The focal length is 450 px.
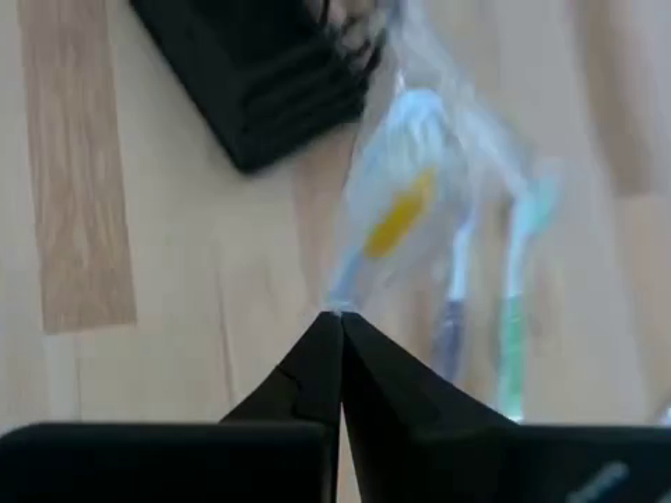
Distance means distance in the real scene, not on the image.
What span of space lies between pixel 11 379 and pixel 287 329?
0.453 feet

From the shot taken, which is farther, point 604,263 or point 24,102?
point 604,263

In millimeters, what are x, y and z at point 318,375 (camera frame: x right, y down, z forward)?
(-3, 20, 72)

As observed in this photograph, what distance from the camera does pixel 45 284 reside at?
216mm

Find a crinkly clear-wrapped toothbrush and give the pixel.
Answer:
[404, 196]

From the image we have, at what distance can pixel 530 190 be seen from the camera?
0.840ft

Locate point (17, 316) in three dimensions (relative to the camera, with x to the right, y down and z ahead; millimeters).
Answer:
(-159, 32, 212)

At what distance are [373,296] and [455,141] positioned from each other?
0.098 meters

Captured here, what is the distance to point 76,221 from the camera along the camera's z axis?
0.727 ft

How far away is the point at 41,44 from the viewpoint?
0.230 meters

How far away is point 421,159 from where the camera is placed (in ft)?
0.828

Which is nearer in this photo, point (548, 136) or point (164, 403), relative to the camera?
point (164, 403)

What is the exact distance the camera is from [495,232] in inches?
9.95

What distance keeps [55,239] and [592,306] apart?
0.286 meters

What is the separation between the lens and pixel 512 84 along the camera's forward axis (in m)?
0.266

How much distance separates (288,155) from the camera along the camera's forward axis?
9.52 inches

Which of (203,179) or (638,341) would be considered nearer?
(203,179)

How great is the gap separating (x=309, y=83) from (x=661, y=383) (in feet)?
0.809
